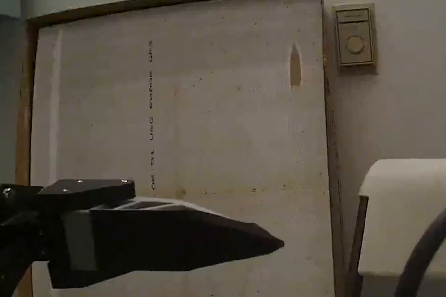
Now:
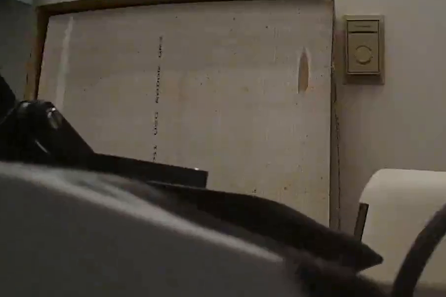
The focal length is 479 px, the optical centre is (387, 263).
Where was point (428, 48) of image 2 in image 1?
[420, 34]
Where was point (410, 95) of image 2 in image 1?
[405, 83]
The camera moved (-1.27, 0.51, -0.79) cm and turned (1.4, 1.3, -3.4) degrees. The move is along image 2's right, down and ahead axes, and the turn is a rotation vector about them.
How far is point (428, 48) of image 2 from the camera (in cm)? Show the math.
In image 1: (420, 34)
Lens distortion: too large to triangulate
Estimated depth ≈ 98.7 cm
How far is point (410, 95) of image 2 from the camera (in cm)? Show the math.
In image 1: (405, 83)
Lens distortion: small
Without the rotation = (405, 83) rotated by (-1.4, -1.3, 3.4) degrees = (404, 97)
Parallax in x = 404 - 410 = -6 px, too small to triangulate
Estimated depth ≈ 100.3 cm
